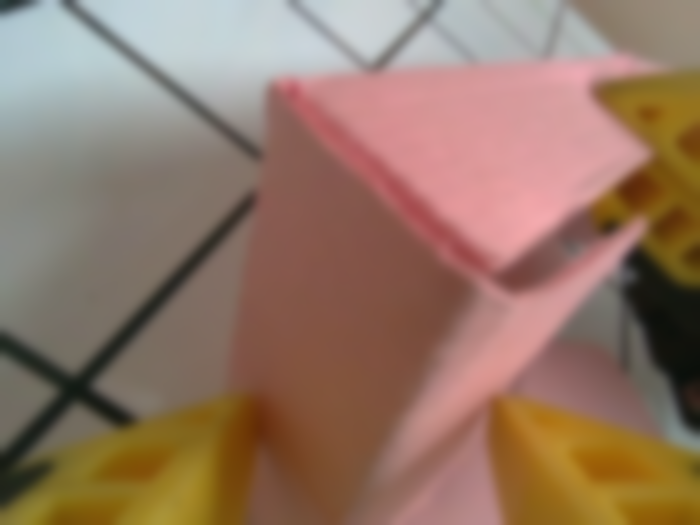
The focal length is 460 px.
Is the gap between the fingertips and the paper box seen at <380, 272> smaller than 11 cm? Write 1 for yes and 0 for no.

1

